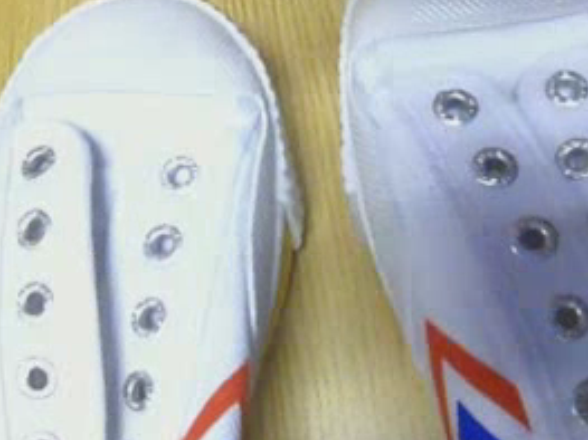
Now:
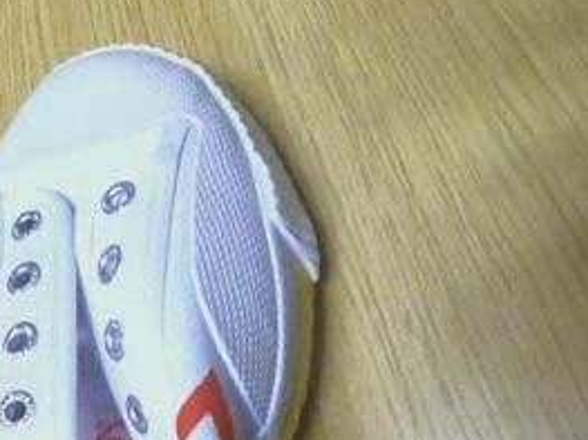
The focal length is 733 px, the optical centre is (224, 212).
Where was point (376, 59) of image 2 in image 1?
out of view
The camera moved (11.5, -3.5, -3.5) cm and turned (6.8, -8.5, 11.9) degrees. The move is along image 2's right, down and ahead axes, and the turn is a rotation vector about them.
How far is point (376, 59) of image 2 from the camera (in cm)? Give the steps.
Same point in image 1: out of view, so can't triangulate
Depth ≈ 19.7 cm
